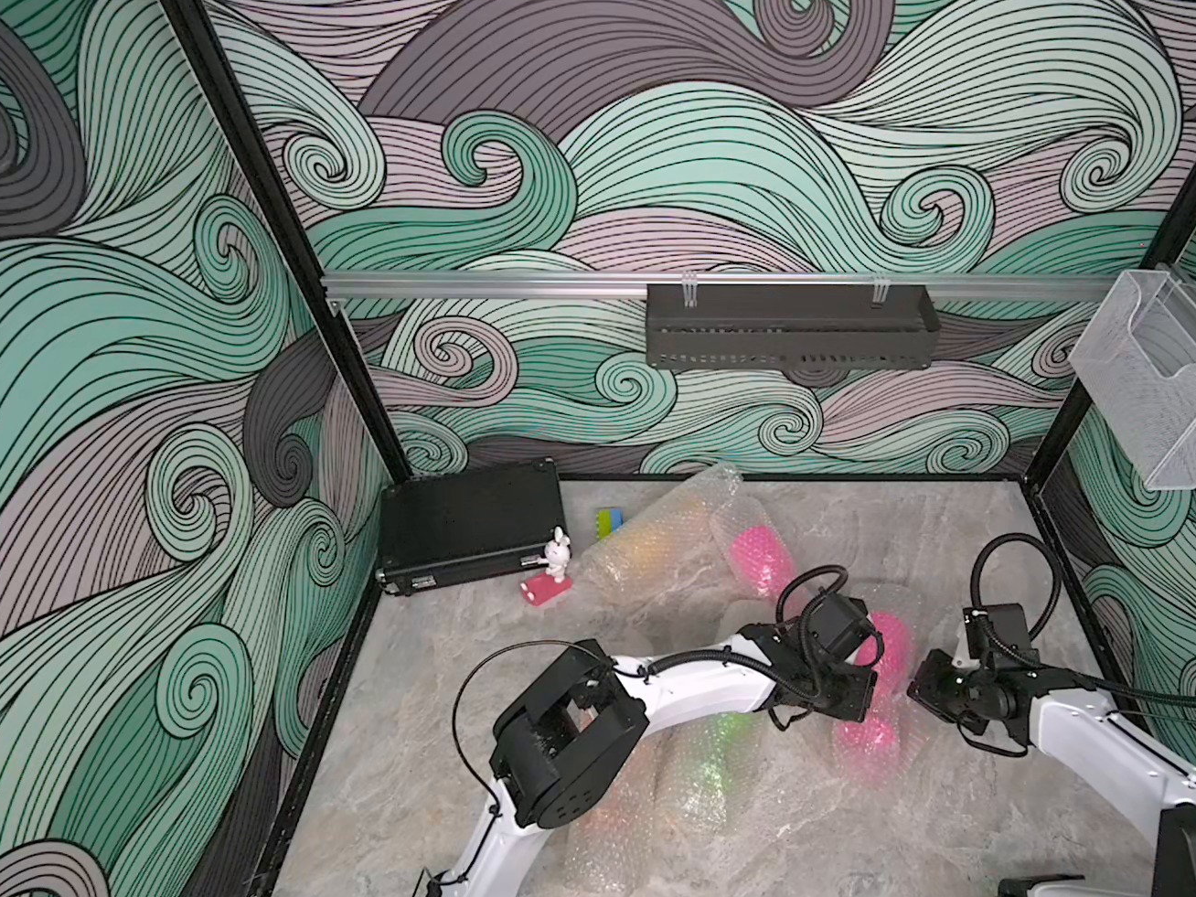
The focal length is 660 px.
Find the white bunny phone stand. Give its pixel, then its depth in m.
(559, 553), 1.029 m
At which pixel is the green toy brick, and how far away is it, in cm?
(605, 522), 116.4 cm
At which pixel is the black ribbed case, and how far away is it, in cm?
(505, 514), 119.6 cm
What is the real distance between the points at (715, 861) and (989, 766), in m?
0.387
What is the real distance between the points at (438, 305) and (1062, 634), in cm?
108.2
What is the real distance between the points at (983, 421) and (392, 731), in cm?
108.8
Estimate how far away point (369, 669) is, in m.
0.982
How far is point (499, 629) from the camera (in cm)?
102.6
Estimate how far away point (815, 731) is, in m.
0.920
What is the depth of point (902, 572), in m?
1.098
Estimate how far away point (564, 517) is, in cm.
118.0
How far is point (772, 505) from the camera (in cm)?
120.2
